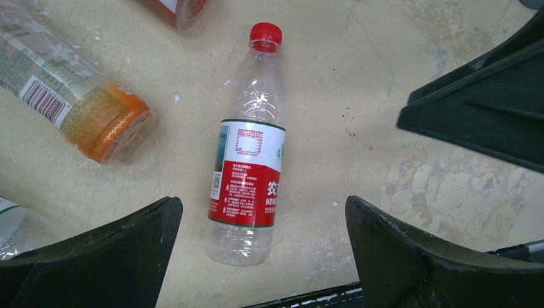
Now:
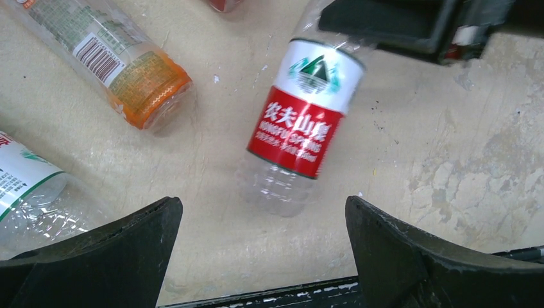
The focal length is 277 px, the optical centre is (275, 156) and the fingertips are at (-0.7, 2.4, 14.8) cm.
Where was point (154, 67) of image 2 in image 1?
[101, 104]
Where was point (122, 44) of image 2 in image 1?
[65, 84]
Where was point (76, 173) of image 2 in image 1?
[35, 204]
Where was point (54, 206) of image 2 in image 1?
[7, 243]
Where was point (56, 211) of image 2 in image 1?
[8, 248]
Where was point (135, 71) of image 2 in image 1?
[81, 111]
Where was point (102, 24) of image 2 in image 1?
[42, 65]
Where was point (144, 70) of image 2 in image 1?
[90, 110]
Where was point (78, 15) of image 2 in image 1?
[16, 59]
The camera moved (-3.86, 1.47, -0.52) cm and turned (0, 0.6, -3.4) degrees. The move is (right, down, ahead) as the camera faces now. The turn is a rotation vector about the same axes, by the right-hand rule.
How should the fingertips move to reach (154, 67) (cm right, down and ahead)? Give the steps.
Same point in image 1: (101, 104)
Lens distortion: small
Without the rotation = (101, 104) rotated by (0, -0.6, 3.4) degrees = (100, 93)
Shift in x = 100 - 154 = -54 px
Pixels from centre = 100 - 275 = -175 px
Depth = (focal length * move right - pixels from centre * move ahead) / shift = (277 * (-3.86) - (-175) * (-0.52)) / (-54) = (-1069.22 - 91) / (-54) = -1160.22 / (-54) = 21.5 cm
Right of the camera = (x - centre x) * depth / focal length = (154 - 275) * 21.5 / 277 = -9.4 cm
Down from the camera = (y - centre y) * depth / focal length = (67 - 156) * 21.5 / 277 = -6.9 cm
Offset = (right, down, depth) - fingertips = (-9.4, -6.9, 21.5) - (-0.7, 2.4, 14.8) = (-8.7, -9.3, 6.7) cm
Between the fingers? no
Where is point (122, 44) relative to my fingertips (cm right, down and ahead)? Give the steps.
Same point in image 1: (65, 84)
Lens distortion: small
Without the rotation = (65, 84) rotated by (0, -0.6, 3.4) degrees = (65, 71)
Shift in x = 65 - 122 = -57 px
Pixels from centre = 65 - 275 = -210 px
Depth = (focal length * move right - pixels from centre * move ahead) / shift = (277 * (-3.86) - (-210) * (-0.52)) / (-57) = (-1069.22 - 109.2) / (-57) = -1178.42 / (-57) = 20.7 cm
Right of the camera ~ -11.6 cm
Down from the camera ~ -8.5 cm
Offset = (right, down, depth) - fingertips = (-11.6, -8.5, 20.7) - (-0.7, 2.4, 14.8) = (-10.9, -10.9, 5.9) cm
Between the fingers? no
